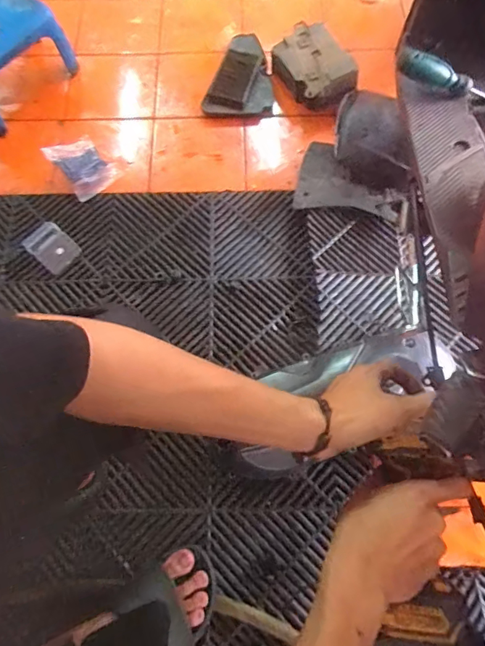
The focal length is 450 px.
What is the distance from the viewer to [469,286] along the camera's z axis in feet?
1.39

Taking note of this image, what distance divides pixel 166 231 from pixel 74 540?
0.56 m

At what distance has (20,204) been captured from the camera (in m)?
0.91

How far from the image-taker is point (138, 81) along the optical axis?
1.02 metres

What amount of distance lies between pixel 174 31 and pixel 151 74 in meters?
0.15

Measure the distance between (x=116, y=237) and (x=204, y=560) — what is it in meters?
0.59

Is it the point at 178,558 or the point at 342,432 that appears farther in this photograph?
the point at 178,558

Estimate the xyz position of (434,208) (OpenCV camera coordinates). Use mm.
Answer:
(214, -129, 503)

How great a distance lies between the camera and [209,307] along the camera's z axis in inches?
32.62

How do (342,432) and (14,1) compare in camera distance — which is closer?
(342,432)

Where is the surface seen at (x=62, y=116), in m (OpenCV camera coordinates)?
(-0.398, -0.458, 0.985)

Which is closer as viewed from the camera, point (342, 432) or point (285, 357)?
point (342, 432)

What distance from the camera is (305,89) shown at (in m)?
0.97

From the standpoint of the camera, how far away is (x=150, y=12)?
43.89 inches

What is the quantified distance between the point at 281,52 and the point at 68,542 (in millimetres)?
1039

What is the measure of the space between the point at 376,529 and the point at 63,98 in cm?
106.4

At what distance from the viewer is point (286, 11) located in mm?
1129

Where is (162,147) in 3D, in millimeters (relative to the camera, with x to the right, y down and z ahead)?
(-172, -378, 960)

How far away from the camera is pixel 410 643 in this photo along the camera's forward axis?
391mm

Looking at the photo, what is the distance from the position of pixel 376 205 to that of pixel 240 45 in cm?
52.7

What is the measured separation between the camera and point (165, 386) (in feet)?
1.20

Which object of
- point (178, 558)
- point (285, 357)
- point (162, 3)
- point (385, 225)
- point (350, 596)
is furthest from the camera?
point (162, 3)

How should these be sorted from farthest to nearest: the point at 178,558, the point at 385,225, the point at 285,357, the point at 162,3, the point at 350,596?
the point at 162,3, the point at 385,225, the point at 285,357, the point at 178,558, the point at 350,596
